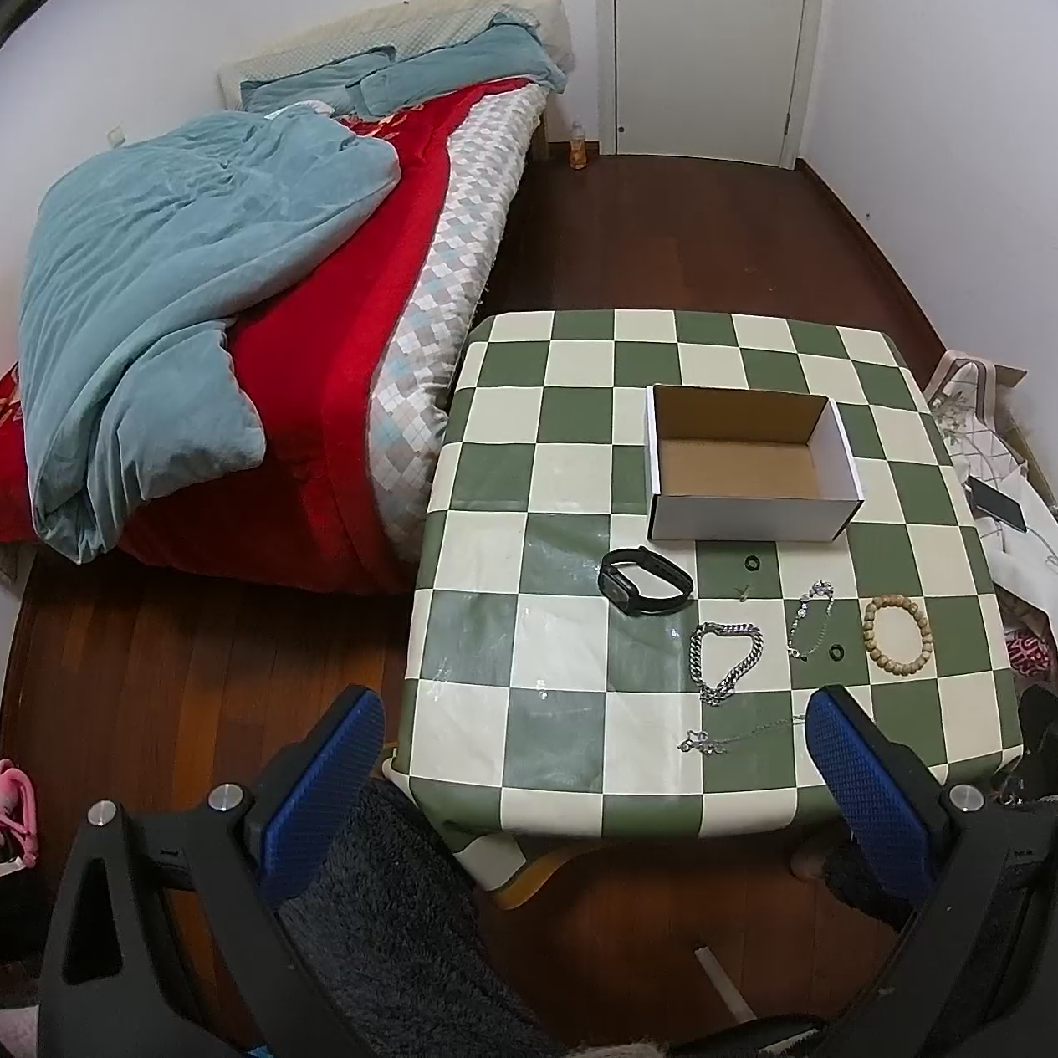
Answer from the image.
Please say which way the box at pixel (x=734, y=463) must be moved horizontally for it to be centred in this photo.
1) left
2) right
1)
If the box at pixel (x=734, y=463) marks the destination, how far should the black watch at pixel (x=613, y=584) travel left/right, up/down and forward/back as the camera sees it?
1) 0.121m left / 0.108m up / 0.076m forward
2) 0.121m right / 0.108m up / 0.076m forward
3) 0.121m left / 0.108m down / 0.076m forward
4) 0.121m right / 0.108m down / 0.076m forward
2)
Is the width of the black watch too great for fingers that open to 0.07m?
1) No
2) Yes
1)
